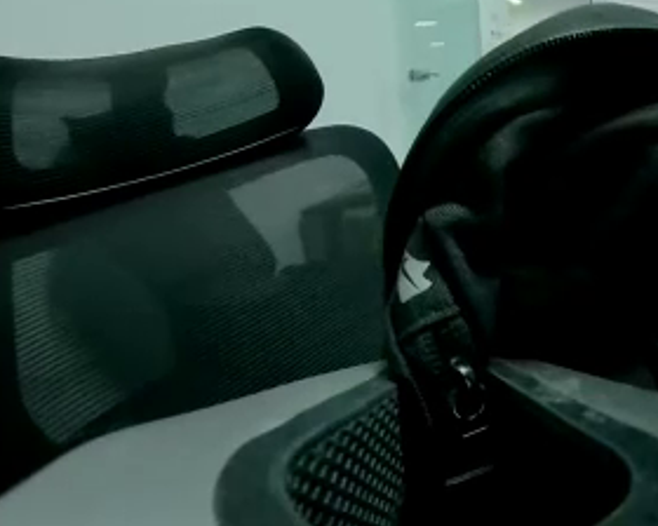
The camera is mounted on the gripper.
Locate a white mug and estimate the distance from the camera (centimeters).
I can't find the white mug in this picture.
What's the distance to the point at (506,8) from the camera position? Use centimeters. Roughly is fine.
248 cm.
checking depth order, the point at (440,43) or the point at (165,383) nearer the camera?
The point at (165,383).
